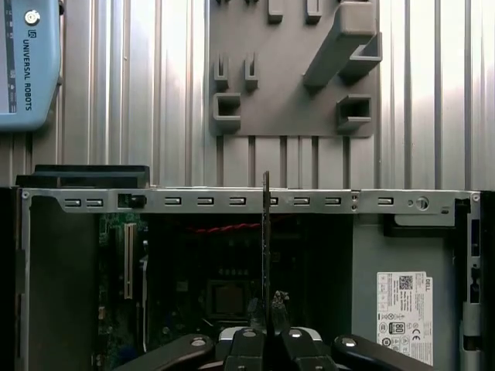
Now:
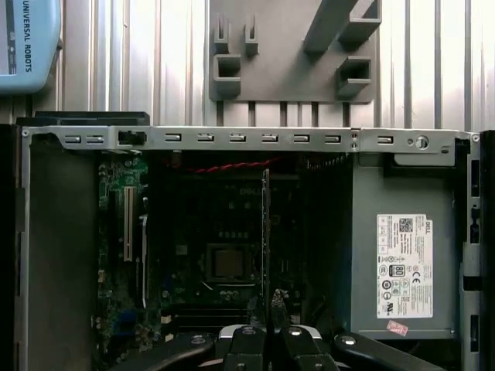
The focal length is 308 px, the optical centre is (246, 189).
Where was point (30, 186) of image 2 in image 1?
[30, 246]
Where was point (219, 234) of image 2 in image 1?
[219, 271]
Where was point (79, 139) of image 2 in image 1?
[79, 203]
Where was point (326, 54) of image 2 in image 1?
[325, 88]
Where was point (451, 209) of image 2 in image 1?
[451, 266]
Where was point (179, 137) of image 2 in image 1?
[178, 201]
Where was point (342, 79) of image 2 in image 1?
[342, 114]
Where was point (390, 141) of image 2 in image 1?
[391, 202]
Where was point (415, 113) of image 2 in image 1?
[415, 148]
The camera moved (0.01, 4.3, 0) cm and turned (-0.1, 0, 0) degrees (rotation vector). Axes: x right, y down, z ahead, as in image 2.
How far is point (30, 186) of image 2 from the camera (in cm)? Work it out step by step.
Match in image 1: (30, 246)
Lens distortion: small
Corrected for the turn = (30, 246) rotated by (0.1, 0, 0) degrees = (30, 245)
Parallax in y = 245 − 186 = 59 px
Pixels from centre = 245 − 189 = 56 px
Depth = (focal length × move down − pixels from centre × move ahead) / parallax = (308 × 4.3 − 56 × 0) / 59 = (1324.4 − 0) / 59 = 1324.4 / 59 = 22.4 cm
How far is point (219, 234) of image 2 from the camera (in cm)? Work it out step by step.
Match in image 1: (219, 271)
Lens distortion: small
Corrected for the turn = (219, 271) rotated by (0.1, 0, 0) degrees = (219, 270)
Parallax in y = 270 − 234 = 36 px
Pixels from centre = 270 − 189 = 81 px
Depth = (focal length × move down − pixels from centre × move ahead) / parallax = (308 × 4.3 − 81 × 0) / 36 = (1324.4 − 0) / 36 = 1324.4 / 36 = 36.8 cm
